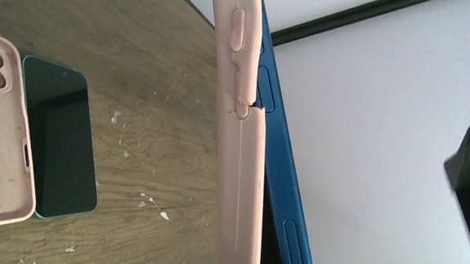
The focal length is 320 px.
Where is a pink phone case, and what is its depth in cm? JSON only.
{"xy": [237, 173], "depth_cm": 7.5}
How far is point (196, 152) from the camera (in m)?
0.571
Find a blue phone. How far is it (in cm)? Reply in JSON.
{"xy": [288, 206], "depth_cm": 8.4}
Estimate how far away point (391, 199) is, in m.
0.769
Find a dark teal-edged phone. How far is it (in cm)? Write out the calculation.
Location: (59, 136)
Endpoints: (53, 62), (67, 214)
Span in pixels = sqrt((67 - 53)^2 + (214 - 62)^2) = 153 px
Physical span: about 14.7 cm
Distance from the camera = focal length * physical span / span in pixels = 320 * 14.7 / 153 = 30.7 cm
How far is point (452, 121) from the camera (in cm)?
73.2
